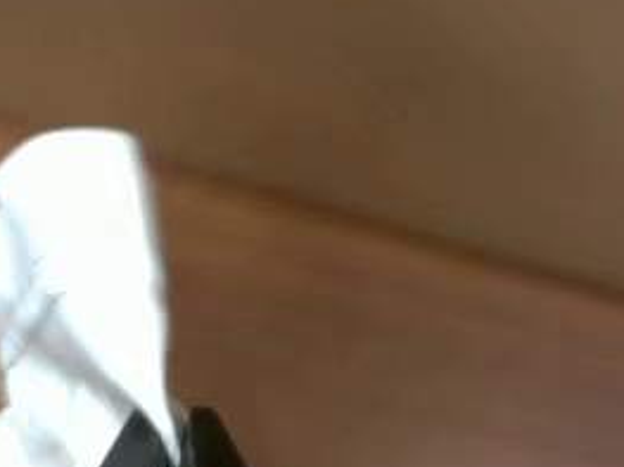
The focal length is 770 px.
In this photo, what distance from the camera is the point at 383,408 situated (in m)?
0.370

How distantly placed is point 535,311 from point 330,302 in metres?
0.117

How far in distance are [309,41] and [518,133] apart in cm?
9.7

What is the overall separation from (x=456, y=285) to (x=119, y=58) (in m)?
0.215

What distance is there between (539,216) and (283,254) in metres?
0.121

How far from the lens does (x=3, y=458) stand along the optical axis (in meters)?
0.277

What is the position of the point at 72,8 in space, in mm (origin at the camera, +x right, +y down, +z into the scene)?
(-85, -80, 260)

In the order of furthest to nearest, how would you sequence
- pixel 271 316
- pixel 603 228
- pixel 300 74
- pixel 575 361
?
pixel 575 361
pixel 603 228
pixel 271 316
pixel 300 74

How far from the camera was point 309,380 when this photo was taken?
14.15 inches

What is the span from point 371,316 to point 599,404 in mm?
129

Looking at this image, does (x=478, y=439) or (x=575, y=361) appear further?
(x=575, y=361)

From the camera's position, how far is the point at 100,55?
0.288 metres

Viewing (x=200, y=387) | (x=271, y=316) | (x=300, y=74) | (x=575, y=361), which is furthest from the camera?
(x=575, y=361)

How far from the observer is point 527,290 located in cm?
43.3

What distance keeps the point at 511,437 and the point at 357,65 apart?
20.7 cm

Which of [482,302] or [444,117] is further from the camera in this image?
[482,302]

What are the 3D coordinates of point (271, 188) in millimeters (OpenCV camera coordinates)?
(-21, -23, 383)

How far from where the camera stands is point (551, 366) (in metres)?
0.420

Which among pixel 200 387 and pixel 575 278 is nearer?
pixel 200 387

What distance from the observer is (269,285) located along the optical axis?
14.55 inches

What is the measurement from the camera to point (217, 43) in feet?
0.900

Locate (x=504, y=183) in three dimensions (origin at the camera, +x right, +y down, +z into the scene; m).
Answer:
(0.082, -0.023, 0.357)

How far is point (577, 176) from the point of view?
1.135 ft
